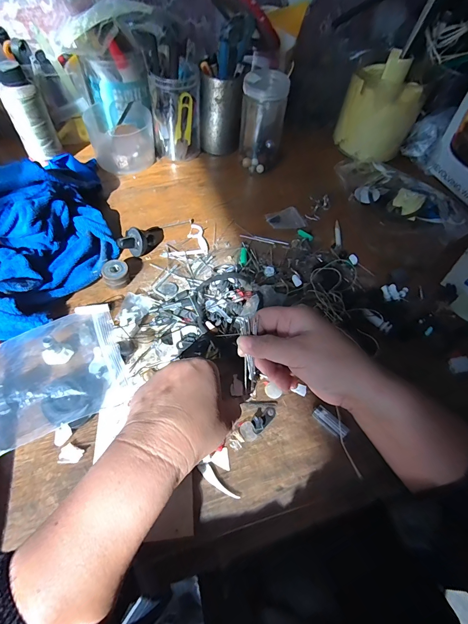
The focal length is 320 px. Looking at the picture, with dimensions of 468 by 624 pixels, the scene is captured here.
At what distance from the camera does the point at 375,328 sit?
0.357m

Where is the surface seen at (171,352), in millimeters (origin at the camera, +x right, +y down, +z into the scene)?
(-65, 42, 327)

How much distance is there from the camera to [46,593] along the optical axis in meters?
0.140

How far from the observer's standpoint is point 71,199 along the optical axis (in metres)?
0.403

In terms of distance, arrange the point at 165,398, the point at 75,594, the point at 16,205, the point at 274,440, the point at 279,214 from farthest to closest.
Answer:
the point at 279,214
the point at 16,205
the point at 274,440
the point at 165,398
the point at 75,594

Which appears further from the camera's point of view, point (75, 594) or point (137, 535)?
point (137, 535)

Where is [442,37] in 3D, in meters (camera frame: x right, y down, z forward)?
(0.322, -0.423, 0.488)

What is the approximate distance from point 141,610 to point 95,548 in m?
0.066

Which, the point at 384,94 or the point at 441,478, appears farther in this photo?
the point at 384,94

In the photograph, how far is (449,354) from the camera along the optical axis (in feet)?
1.145

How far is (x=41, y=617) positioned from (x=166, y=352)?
0.212 meters

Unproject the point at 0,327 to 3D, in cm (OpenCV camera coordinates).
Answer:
(-22.5, 1.5, 30.5)

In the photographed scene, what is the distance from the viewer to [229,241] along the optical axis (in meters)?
0.428

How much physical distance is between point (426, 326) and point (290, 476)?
0.758 feet

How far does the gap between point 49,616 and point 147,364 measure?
0.661 ft

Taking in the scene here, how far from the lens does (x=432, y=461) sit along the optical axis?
22.4 cm

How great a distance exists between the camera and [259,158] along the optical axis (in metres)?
0.513

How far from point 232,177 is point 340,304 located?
0.299 m

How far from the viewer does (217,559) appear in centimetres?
23.5

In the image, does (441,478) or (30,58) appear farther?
(30,58)

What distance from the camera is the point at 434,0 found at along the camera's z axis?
1.437 ft

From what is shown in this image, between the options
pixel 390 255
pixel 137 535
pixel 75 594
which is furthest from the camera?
pixel 390 255

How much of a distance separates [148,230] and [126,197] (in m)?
0.080
